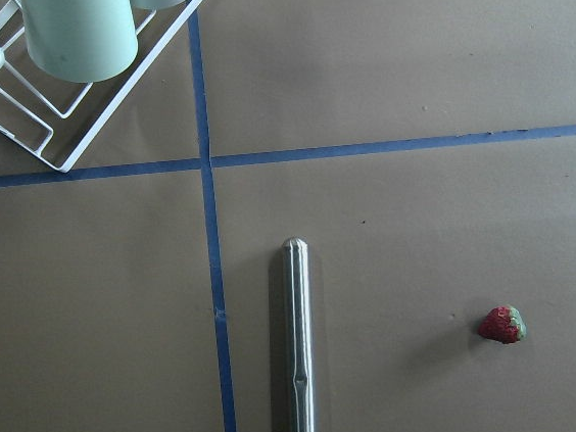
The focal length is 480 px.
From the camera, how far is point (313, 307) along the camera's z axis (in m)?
0.415

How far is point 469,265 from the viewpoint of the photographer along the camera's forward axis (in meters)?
0.431

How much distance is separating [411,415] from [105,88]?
390 mm

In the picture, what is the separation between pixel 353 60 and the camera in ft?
1.444

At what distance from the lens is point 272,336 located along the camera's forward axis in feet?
1.343

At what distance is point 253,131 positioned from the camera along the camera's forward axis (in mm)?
425

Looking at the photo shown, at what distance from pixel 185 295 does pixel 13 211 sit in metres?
0.163

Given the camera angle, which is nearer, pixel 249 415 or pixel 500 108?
pixel 249 415

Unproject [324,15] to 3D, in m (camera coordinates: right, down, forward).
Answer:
(0.034, -0.186, 0.441)

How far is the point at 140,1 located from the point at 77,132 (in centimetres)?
13.6

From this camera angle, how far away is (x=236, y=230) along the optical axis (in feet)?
1.364

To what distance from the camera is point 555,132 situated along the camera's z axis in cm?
45.1

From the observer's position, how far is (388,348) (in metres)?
0.418

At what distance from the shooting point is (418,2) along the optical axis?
1.480 ft

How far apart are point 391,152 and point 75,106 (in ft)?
0.933

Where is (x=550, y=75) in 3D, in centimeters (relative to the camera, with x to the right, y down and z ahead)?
(25.0, -13.4, 45.6)

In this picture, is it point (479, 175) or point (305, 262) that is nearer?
point (305, 262)

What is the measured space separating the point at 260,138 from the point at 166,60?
0.360 feet

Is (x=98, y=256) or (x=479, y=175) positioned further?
(x=479, y=175)

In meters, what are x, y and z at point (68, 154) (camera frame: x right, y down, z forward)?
(-0.190, -0.053, 0.407)
